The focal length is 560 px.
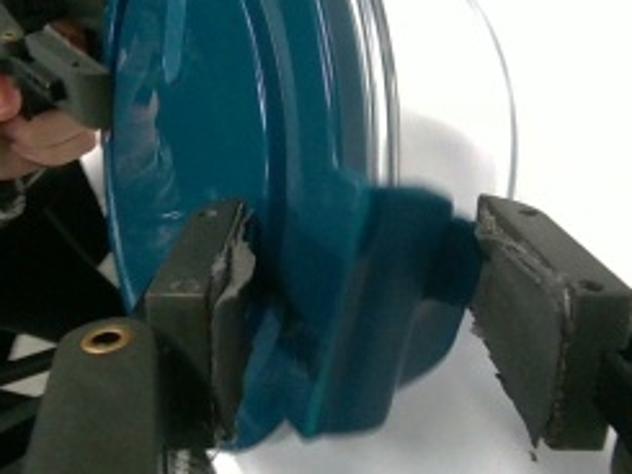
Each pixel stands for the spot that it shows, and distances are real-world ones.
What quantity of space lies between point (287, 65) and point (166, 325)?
0.05 meters

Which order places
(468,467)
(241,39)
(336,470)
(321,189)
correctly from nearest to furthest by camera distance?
1. (321,189)
2. (241,39)
3. (468,467)
4. (336,470)

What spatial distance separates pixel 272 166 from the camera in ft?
0.33

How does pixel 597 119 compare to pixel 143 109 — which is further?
pixel 143 109

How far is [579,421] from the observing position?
71 millimetres

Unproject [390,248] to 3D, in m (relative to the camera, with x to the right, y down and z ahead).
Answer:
(0.011, 0.002, 0.085)

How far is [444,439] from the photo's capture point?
0.16 metres

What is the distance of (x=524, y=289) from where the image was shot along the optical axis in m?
0.08

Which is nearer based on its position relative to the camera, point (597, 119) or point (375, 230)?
point (375, 230)

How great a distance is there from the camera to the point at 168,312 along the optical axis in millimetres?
70

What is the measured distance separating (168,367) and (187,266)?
0.045ft

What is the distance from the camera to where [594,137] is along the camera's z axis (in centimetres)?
16.5

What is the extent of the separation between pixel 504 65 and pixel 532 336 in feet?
0.48

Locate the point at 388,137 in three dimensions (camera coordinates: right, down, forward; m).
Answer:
(0.011, -0.015, 0.085)

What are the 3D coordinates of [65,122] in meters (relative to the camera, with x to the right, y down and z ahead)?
(-0.124, -0.057, 0.275)

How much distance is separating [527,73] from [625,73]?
0.03 meters

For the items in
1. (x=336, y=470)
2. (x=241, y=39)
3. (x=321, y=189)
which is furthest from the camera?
(x=336, y=470)

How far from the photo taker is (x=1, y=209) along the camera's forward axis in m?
0.33

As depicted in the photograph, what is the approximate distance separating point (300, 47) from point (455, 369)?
110mm

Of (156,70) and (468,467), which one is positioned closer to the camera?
(468,467)

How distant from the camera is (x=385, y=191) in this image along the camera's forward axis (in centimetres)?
8.1

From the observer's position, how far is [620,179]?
155 mm

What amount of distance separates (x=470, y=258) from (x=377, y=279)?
2.2cm
